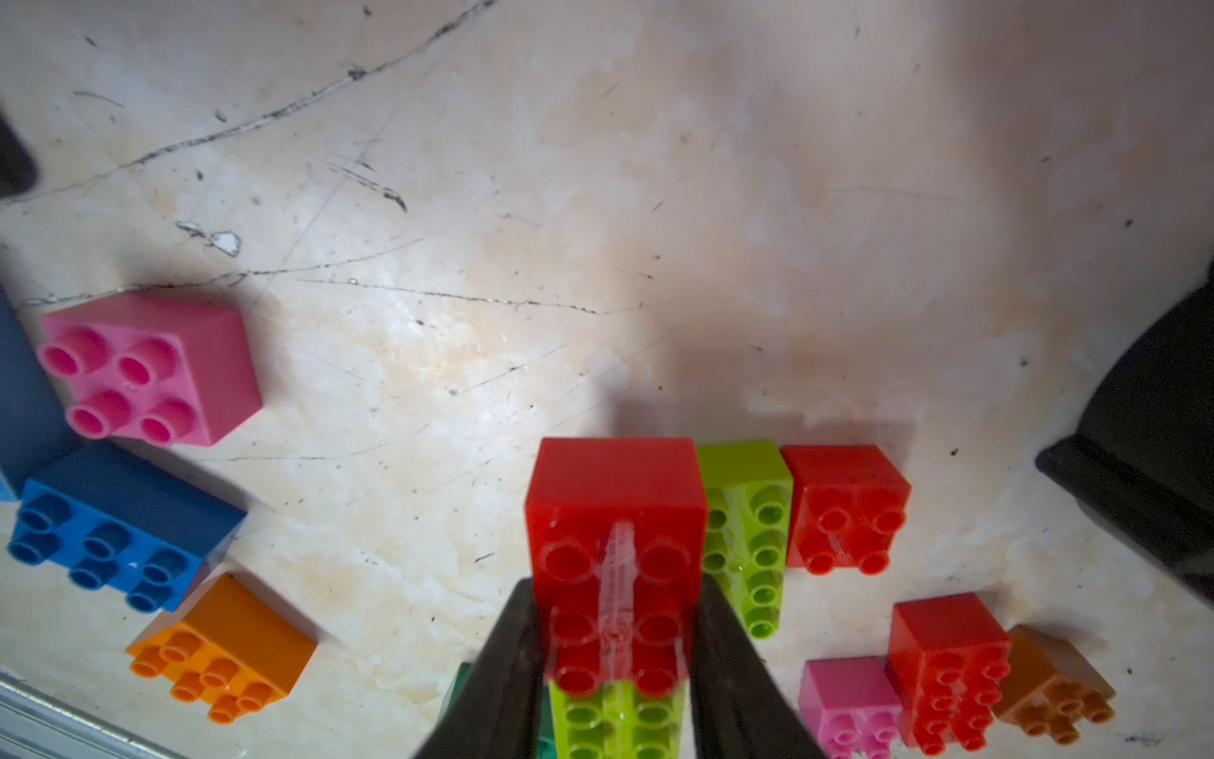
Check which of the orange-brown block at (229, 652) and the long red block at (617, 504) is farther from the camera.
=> the orange-brown block
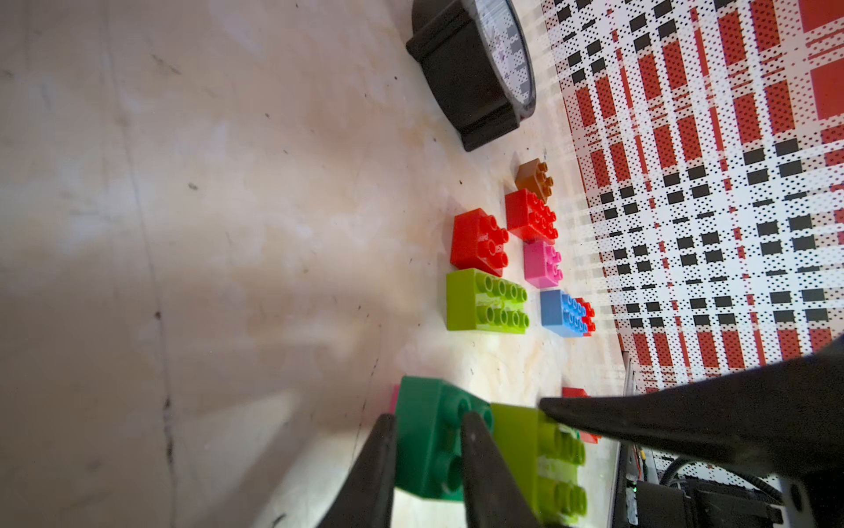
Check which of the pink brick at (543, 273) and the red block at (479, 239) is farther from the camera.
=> the pink brick
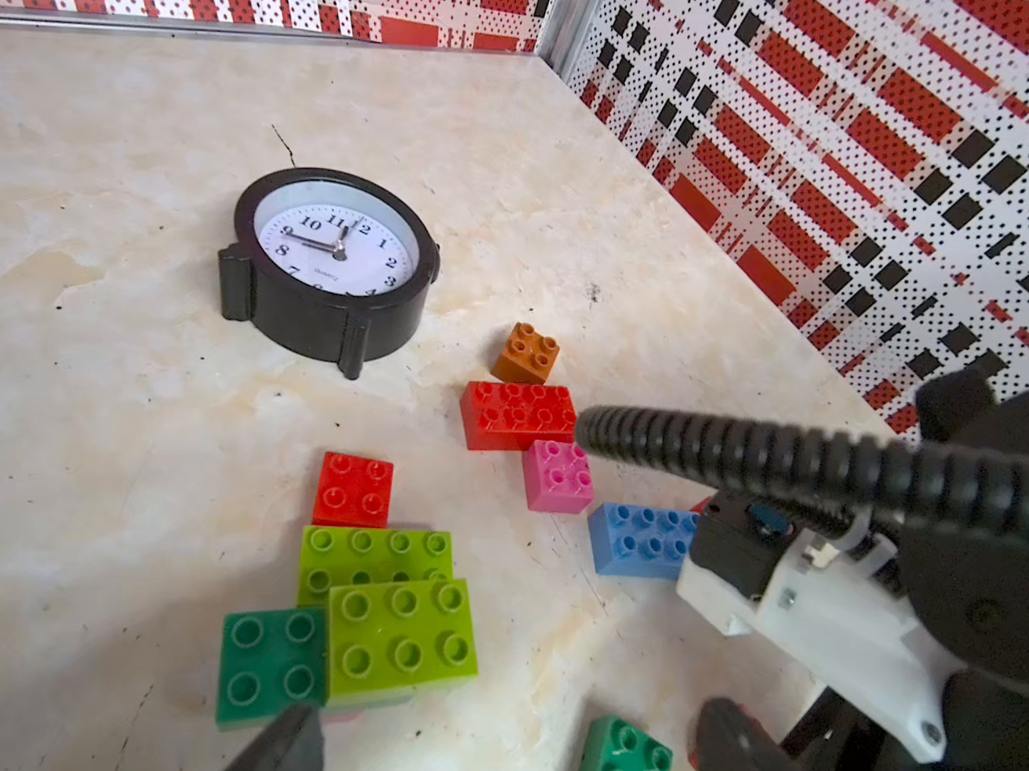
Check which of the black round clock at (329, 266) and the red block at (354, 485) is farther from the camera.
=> the black round clock
